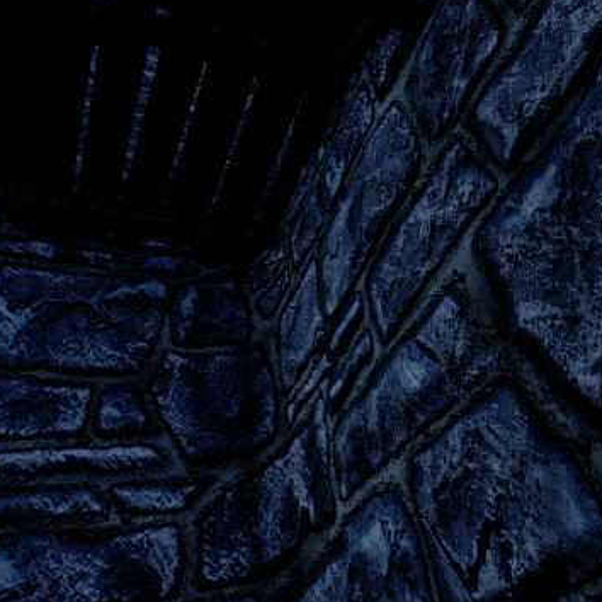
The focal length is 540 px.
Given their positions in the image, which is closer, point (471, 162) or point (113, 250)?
point (471, 162)

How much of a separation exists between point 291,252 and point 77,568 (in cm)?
198

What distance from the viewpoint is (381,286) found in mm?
2438

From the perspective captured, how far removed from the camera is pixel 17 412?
347cm

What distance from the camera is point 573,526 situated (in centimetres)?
135

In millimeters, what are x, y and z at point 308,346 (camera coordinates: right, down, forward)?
(69, 234, 3222)

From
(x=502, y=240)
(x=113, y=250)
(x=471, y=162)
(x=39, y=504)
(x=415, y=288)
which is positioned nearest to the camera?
(x=502, y=240)

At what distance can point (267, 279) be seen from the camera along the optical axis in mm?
4158

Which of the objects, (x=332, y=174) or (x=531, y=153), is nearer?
(x=531, y=153)

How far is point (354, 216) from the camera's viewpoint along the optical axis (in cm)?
281

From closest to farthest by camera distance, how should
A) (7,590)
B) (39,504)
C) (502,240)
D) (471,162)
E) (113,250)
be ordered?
(502,240) < (471,162) < (7,590) < (39,504) < (113,250)

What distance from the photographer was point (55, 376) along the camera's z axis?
3657 millimetres

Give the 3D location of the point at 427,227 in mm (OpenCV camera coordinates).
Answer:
(513, -299, 2108)

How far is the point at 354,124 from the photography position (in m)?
2.94

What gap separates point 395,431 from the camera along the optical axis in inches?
87.1

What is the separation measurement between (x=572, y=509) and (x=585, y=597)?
181 mm

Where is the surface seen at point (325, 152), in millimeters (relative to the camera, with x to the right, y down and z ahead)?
(165, -944, 3339)

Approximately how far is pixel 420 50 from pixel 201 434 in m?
2.64

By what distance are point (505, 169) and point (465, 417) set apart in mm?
823

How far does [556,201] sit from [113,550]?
9.29ft

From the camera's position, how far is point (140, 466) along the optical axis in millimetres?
3489

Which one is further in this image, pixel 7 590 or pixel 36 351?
pixel 36 351

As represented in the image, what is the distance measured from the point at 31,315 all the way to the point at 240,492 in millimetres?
1739
